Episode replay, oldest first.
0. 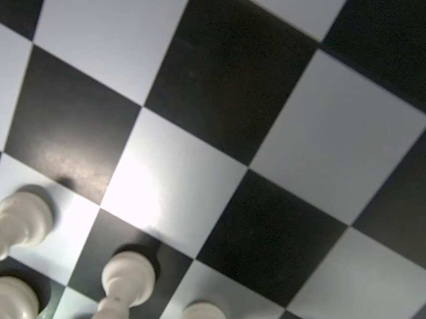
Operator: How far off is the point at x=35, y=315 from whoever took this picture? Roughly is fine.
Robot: Around 0.11 metres.
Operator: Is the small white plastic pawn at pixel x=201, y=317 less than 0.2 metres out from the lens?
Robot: Yes.
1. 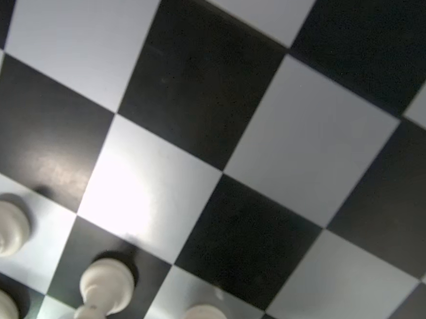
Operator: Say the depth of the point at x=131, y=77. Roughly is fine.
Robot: Around 0.08 metres.
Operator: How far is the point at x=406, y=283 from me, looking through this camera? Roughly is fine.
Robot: Around 0.09 metres.
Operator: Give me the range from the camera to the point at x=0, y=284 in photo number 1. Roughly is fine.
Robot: Around 0.10 metres.
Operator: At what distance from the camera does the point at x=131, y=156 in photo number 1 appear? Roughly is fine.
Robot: Around 0.09 metres.
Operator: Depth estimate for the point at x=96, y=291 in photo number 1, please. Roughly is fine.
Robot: Around 0.09 metres.
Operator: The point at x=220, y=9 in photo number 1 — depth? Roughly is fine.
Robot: Around 0.08 metres.
